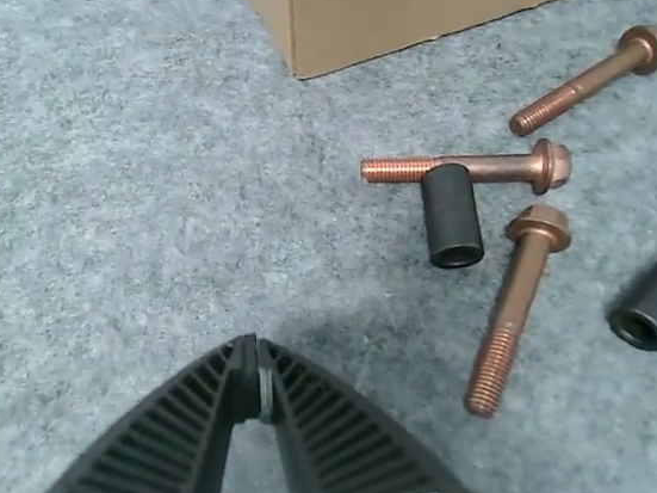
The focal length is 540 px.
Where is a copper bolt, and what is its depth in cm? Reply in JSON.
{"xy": [539, 232], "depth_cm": 16.6}
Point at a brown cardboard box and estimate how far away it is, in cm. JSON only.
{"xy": [330, 20], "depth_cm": 18.6}
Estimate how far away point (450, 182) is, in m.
0.170
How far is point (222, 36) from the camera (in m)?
0.217
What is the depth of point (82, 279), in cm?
17.5
